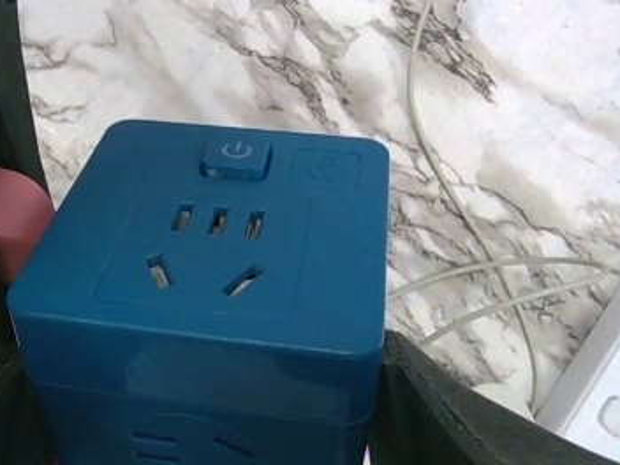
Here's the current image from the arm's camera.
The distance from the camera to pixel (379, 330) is 10.3 cm.
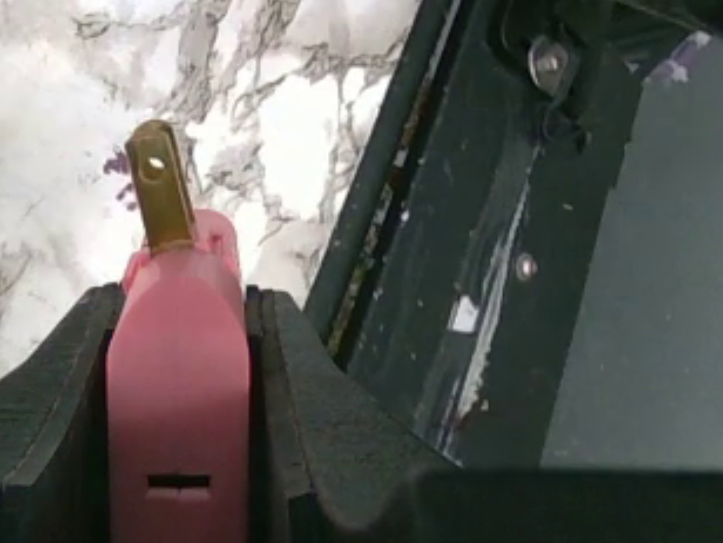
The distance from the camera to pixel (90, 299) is 13.1 cm.
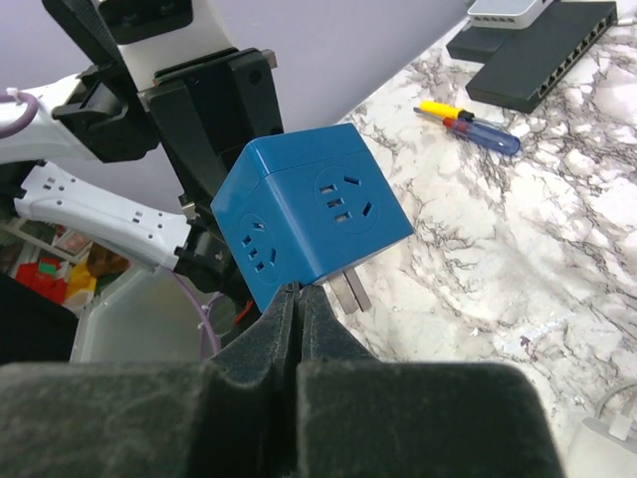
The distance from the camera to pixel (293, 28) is 66.5 cm.
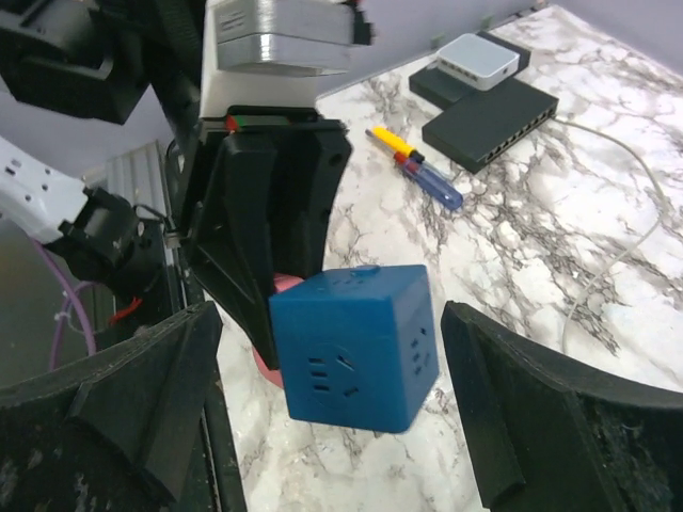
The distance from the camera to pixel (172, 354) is 11.3 cm.
